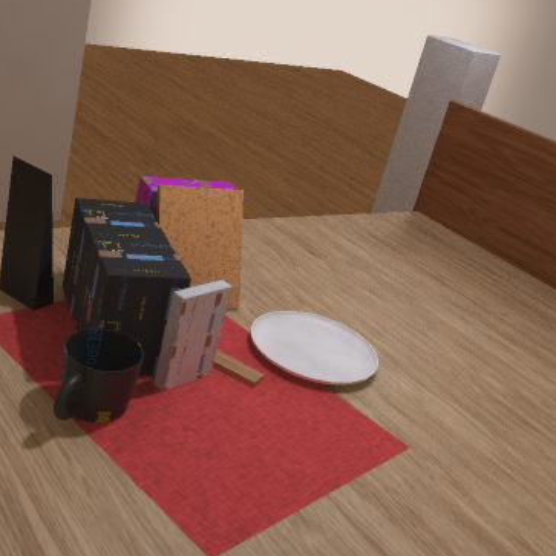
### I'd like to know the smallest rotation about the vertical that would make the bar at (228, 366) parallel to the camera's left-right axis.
27 deg

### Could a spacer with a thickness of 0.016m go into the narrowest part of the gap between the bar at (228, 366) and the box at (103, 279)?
Yes

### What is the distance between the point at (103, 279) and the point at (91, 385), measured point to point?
0.111m

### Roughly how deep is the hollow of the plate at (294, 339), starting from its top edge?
0.010m

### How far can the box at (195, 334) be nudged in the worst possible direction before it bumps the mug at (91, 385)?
0.035m

